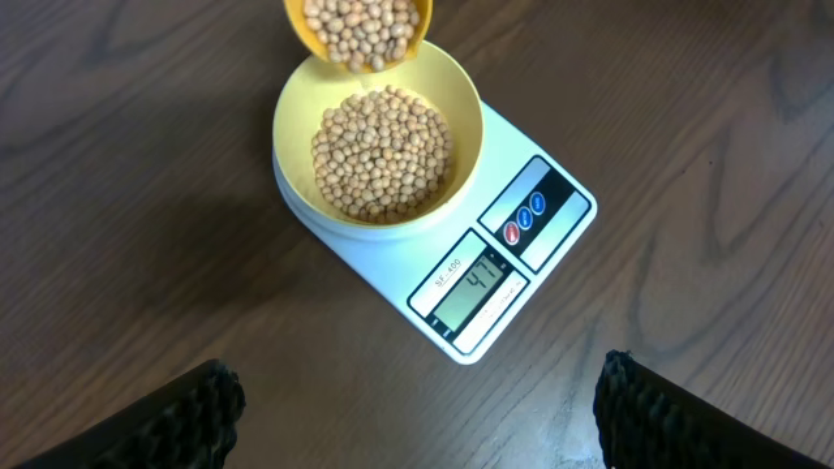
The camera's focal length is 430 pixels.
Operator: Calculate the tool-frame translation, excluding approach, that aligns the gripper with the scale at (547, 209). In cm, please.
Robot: 9.0 to the right and 4.3 down
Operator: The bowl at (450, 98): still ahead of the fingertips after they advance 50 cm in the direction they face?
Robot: no
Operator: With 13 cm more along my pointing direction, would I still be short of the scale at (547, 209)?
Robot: yes
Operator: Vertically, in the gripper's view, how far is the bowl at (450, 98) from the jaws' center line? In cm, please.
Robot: 3.2 up
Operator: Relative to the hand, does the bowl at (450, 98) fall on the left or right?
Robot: right
